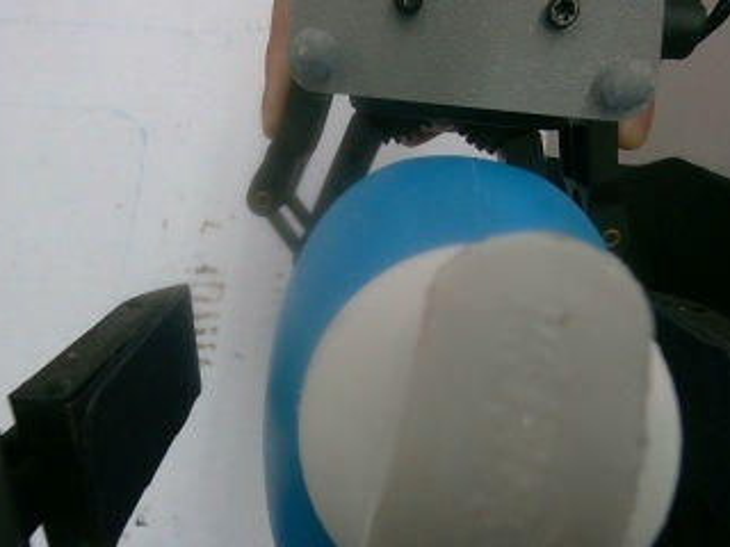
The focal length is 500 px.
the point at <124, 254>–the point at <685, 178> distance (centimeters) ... 51.8
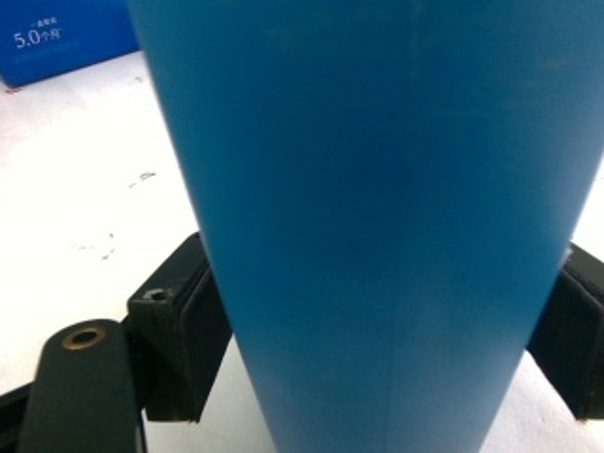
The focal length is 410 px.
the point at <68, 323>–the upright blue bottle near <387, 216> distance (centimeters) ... 16.1
